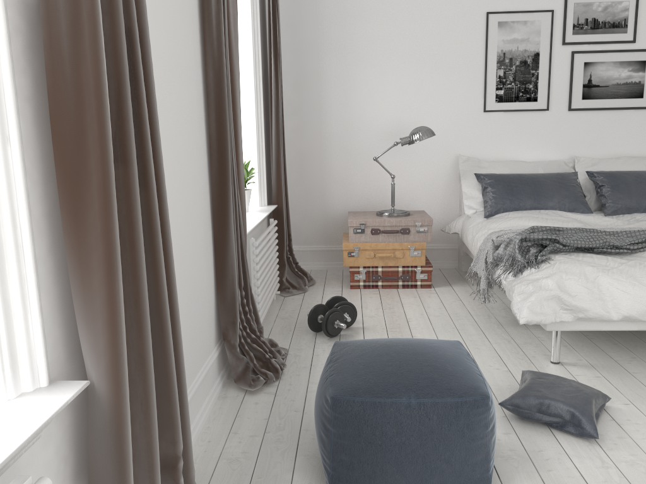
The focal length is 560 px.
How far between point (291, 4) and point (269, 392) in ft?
11.2

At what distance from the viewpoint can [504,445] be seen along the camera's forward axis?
7.02ft

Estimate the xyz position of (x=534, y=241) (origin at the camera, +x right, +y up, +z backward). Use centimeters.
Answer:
(117, 0, -309)

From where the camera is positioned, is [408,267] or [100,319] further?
[408,267]

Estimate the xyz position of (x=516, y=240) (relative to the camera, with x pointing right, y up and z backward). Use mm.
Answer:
(1074, 9, -3096)

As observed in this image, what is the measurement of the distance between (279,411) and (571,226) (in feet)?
8.44

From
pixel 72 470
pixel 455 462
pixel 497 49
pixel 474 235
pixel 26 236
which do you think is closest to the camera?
pixel 26 236

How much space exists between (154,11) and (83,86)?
90 cm

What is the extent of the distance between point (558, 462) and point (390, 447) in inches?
28.5

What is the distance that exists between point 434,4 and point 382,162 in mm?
1364

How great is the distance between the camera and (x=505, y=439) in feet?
7.17

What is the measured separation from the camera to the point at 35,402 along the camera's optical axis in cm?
109

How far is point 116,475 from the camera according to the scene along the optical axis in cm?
120

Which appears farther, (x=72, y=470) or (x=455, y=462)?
(x=455, y=462)

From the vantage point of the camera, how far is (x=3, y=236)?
42.3 inches

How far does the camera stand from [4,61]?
3.41 feet

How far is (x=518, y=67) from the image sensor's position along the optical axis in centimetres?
471

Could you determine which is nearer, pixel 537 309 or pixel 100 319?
pixel 100 319

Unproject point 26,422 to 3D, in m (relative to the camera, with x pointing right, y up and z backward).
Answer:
(-0.53, -0.33, -1.01)

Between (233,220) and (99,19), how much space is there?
157 cm

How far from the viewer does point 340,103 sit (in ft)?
15.9

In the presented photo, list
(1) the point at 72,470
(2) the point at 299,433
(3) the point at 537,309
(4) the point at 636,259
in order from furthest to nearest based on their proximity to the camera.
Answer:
(4) the point at 636,259, (3) the point at 537,309, (2) the point at 299,433, (1) the point at 72,470

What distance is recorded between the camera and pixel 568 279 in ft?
8.96
